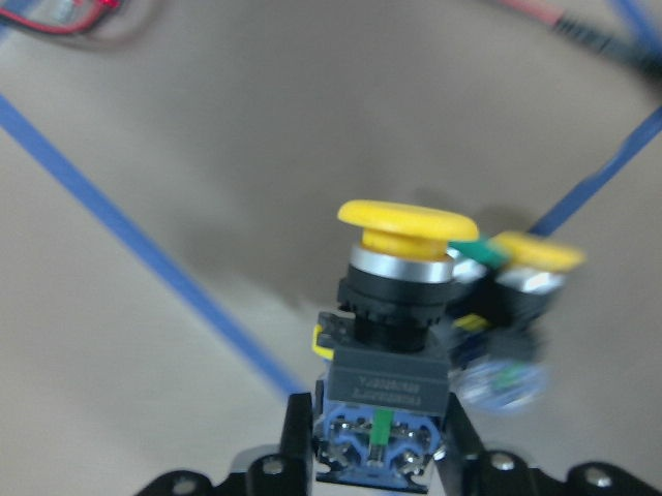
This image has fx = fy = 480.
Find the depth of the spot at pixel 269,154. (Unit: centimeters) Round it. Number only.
23
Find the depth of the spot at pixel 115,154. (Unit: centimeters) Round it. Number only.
22
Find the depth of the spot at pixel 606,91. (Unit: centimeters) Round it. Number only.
24
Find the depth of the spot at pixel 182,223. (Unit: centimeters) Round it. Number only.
23
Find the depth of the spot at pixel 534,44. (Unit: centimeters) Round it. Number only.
23
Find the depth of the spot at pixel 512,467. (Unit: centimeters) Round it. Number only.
11
